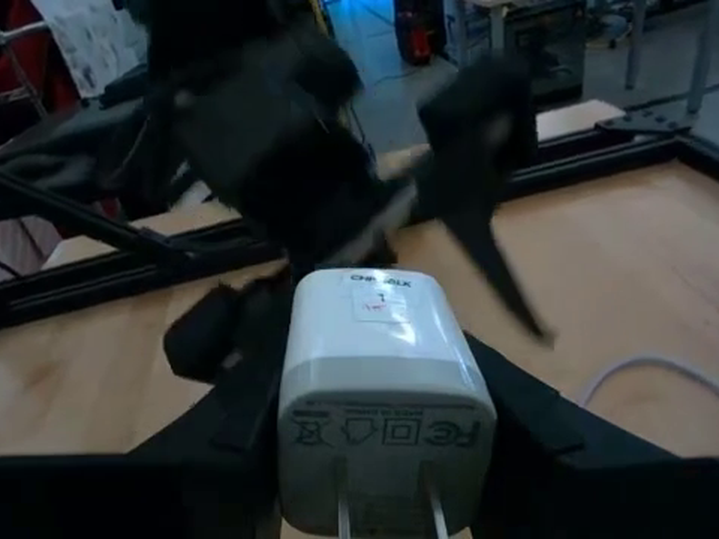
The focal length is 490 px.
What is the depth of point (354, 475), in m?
0.07
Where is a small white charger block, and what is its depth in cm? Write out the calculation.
Position in the image: (385, 406)
Endpoints: (280, 400), (494, 407)
Apparent span = sqrt((494 - 280)^2 + (407 - 400)^2) = 214 px
True span: about 3.0 cm
Distance from the camera = focal length * true span / apparent span = 490 * 3.0 / 214 = 6.9 cm
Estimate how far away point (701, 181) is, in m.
0.42
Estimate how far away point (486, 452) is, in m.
0.07
